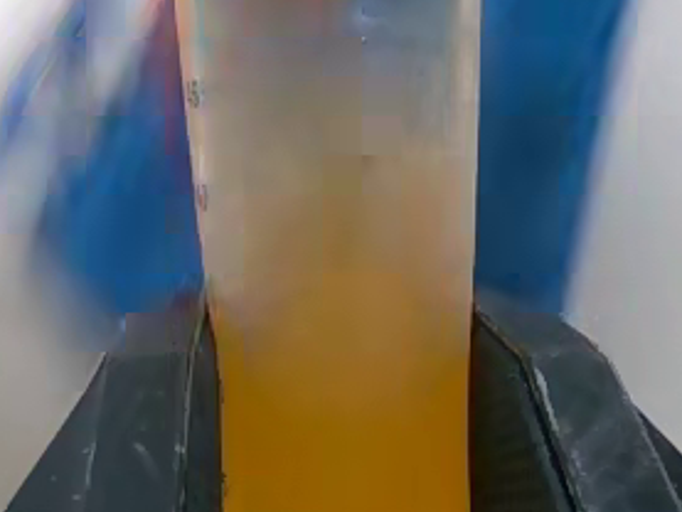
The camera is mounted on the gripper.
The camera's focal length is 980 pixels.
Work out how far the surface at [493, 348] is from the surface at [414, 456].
0.012 m.

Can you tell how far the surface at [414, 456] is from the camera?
0.087 m.

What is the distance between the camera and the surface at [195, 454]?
0.074 m.

